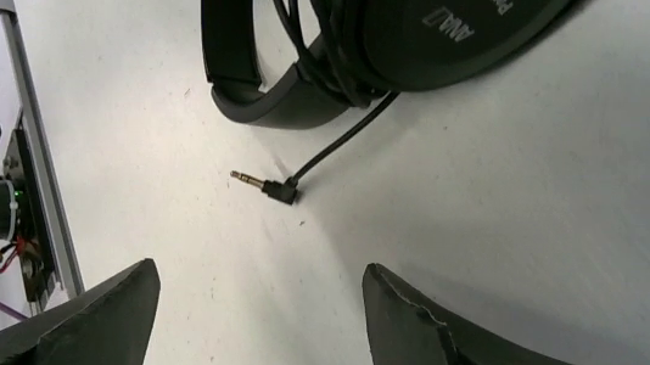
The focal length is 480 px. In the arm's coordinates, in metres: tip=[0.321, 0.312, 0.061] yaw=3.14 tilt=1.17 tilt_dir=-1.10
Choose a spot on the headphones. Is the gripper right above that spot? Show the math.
Headphones: at (424, 6)
Spot straight below the gripper: (346, 272)
Gap right in the image ≈ 0.058 m
Gap up in the image ≈ 0.064 m
Image right, in the arm's axes = (cos(yaw), sin(yaw)) = (cos(3.14), sin(3.14)) = (-1.000, 0.002)
Image up, in the arm's axes = (-sin(yaw), cos(yaw)) = (-0.002, -1.000)
Move = gap right × image right + gap up × image up = 0.058 × (-1.000, 0.002) + 0.064 × (-0.002, -1.000) = (-0.058, -0.064) m
New position = tip + move = (0.321, 0.312) + (-0.058, -0.064) = (0.263, 0.248) m
Distance to move = √((-0.058)² + (-0.064)²) = 0.086 m
Lined up (within 0.02 m)? 0.086 ≥ 0.02, so no
